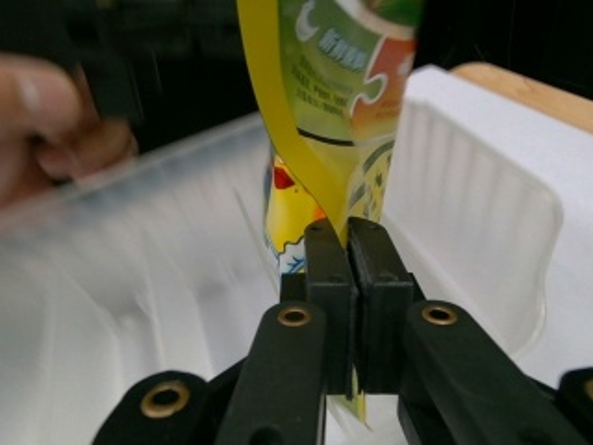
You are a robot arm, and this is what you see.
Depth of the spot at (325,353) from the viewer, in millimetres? about 64 millimetres
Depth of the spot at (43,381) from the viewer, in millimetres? about 218 millimetres
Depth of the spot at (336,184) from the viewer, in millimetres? about 110 millimetres
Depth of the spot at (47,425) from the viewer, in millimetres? about 203 millimetres
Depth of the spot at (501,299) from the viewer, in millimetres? about 208 millimetres
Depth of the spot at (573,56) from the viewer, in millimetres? about 1200 millimetres
